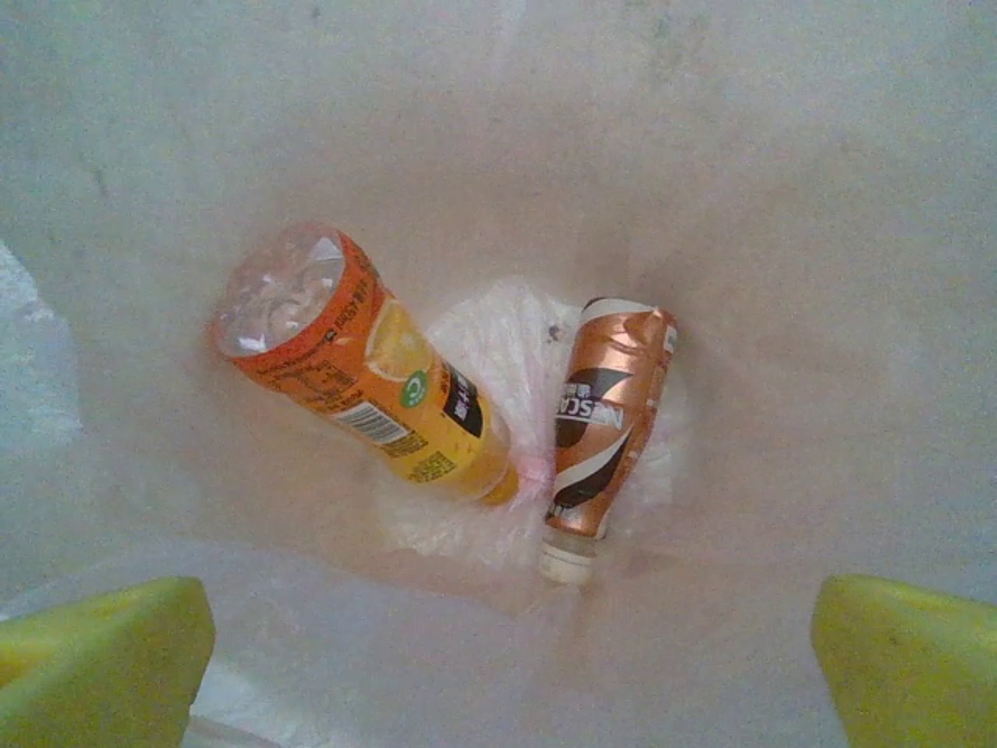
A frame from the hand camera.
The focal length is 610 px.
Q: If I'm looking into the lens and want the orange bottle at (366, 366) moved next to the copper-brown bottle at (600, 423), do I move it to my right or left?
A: left
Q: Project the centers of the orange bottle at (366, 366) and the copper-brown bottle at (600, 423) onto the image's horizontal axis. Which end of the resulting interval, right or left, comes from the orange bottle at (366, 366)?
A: left
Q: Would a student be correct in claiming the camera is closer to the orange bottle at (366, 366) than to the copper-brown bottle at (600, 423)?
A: yes
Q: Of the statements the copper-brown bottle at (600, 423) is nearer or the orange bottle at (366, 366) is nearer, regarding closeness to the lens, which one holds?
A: the orange bottle is nearer
